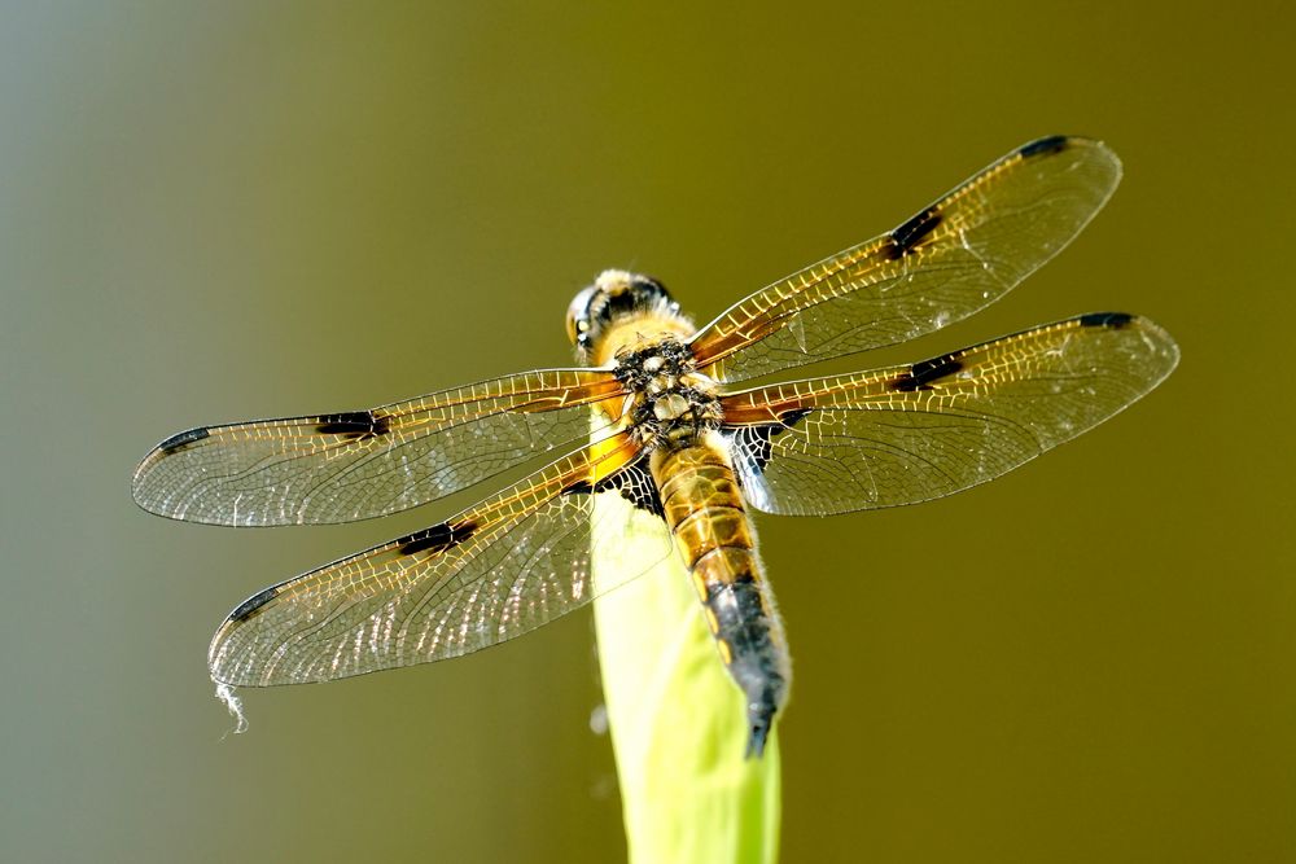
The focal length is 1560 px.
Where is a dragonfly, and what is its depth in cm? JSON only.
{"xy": [677, 439], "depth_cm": 11.3}
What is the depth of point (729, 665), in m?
0.095
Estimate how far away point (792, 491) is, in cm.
11.5
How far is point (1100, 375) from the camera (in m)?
0.110
